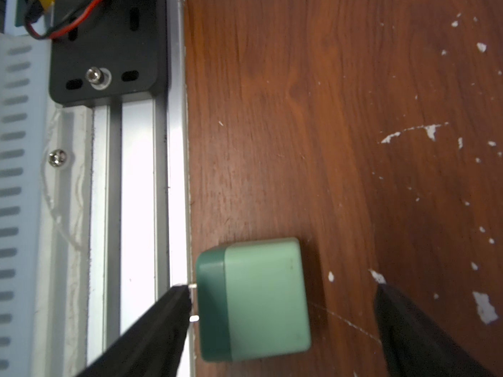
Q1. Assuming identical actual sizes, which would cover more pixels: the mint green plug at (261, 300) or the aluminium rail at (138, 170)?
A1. the mint green plug

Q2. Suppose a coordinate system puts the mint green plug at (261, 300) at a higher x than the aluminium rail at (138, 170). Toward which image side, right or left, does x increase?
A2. right

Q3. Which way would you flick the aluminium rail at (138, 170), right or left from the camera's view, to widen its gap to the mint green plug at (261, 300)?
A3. left

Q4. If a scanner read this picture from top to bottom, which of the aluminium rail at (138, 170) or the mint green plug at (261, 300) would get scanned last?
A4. the mint green plug

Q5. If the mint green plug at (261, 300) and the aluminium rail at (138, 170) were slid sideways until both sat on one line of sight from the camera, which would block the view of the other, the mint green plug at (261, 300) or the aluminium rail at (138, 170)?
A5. the mint green plug

